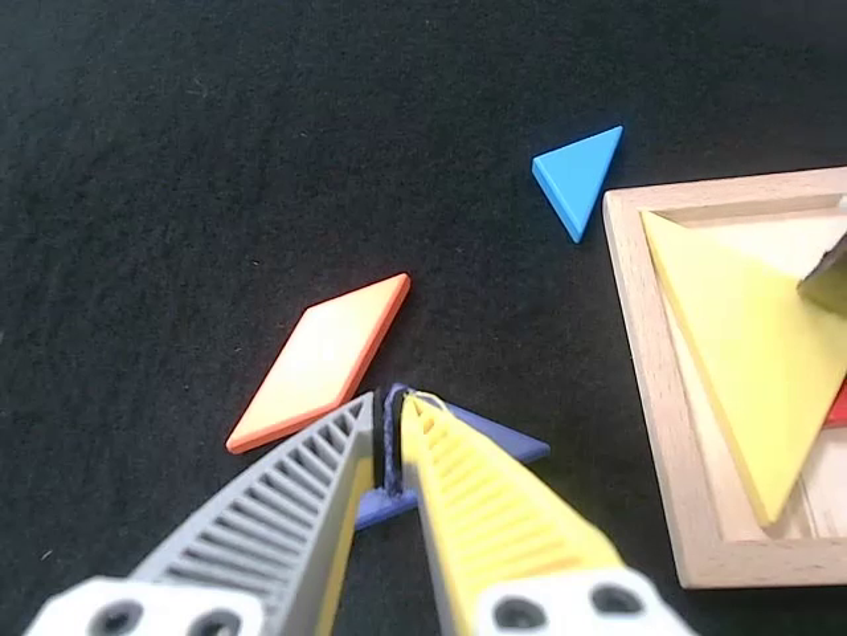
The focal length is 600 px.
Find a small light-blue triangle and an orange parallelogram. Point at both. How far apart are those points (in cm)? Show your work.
Small light-blue triangle: at (577, 174), depth ≈ 20.3 cm
Orange parallelogram: at (323, 361), depth ≈ 18.6 cm
Gap in the image plane ≈ 10.3 cm
Depth gap = 20.3 − 18.6 = 1.7 cm
Total distance = √(gap in the image plane² + depth gap²) = √(10.3² + 1.7²) = 10.4 cm
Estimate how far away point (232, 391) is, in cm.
19.3
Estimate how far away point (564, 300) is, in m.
0.189
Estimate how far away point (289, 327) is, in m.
0.199
